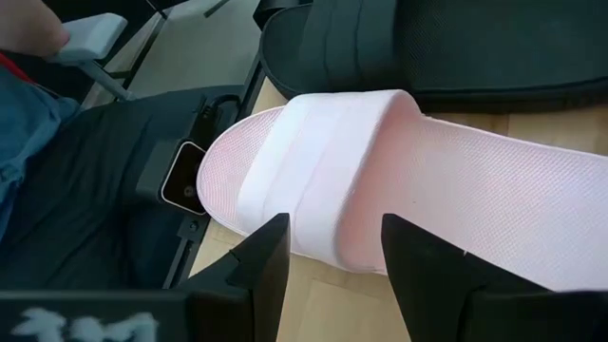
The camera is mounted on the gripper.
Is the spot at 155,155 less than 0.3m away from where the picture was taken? yes
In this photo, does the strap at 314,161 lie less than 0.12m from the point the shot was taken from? no
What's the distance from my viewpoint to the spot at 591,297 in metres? 0.037
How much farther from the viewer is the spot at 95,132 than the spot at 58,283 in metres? 0.113
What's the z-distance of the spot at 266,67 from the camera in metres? 0.244
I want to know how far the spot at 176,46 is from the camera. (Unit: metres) 1.845
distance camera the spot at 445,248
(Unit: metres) 0.077
